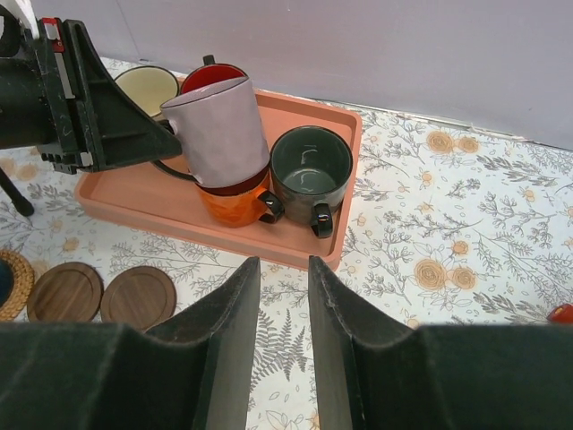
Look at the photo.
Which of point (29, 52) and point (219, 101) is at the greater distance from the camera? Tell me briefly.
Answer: Point (219, 101) is farther.
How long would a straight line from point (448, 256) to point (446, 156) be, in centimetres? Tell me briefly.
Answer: That's roughly 15.2cm.
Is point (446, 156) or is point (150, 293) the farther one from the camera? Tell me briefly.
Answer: It would be point (446, 156).
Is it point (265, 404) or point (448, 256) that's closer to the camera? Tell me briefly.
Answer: Point (265, 404) is nearer.
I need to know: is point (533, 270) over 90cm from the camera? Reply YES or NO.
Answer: NO
